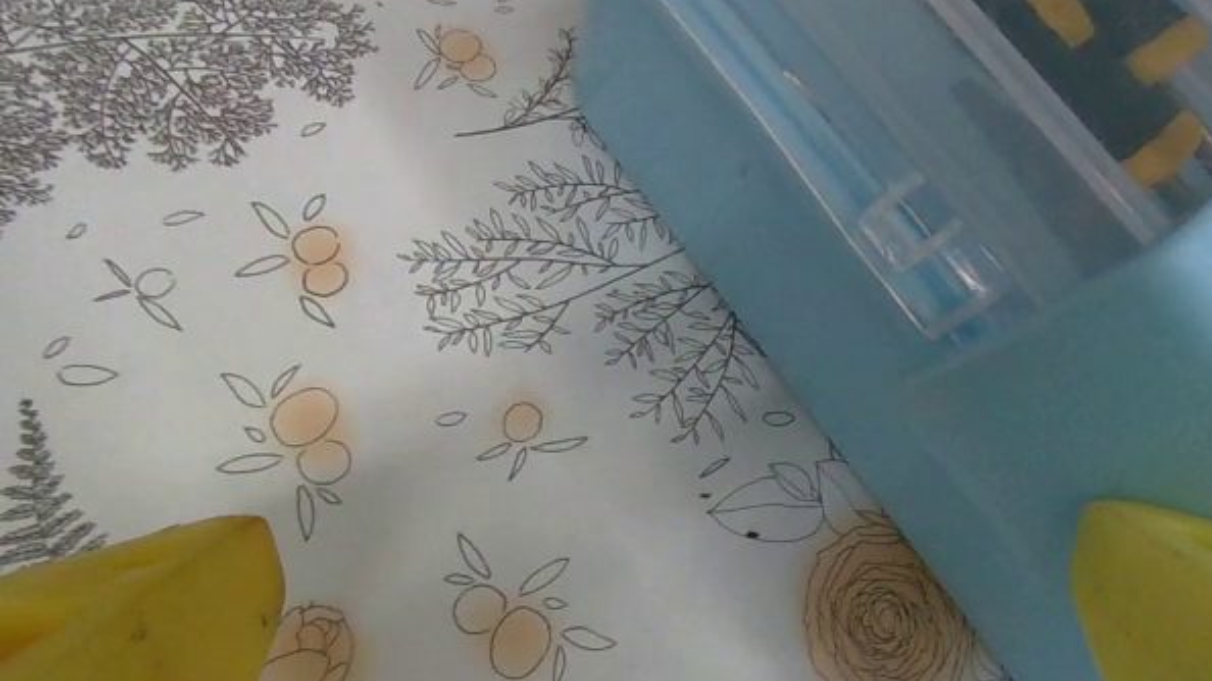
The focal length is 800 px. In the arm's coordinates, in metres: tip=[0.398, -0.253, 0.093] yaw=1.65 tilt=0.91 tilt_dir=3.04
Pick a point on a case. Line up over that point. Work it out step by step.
Case: at (817, 176)
Going straight down, the gripper lands at: (591, 581)
Gap right in the picture: about 0.025 m
Gap up in the picture: about 0.056 m
Picture right, in the arm's axes = (cos(yaw), sin(yaw)) = (cos(1.65), sin(1.65)) = (-0.079, 0.997)
Picture up, in the arm's axes = (-sin(yaw), cos(yaw)) = (-0.997, -0.079)
Move = gap right * picture right + gap up * picture up = 0.025 * (-0.079, 0.997) + 0.056 * (-0.997, -0.079) = (-0.058, 0.021) m
Target = tip + move = (0.398, -0.253) + (-0.058, 0.021) = (0.340, -0.232) m
Distance to move = sqrt((-0.058)^2 + 0.021^2) = 0.062 m
Lined up to begin with (within 0.02 m)? 0.062 >= 0.02, so no
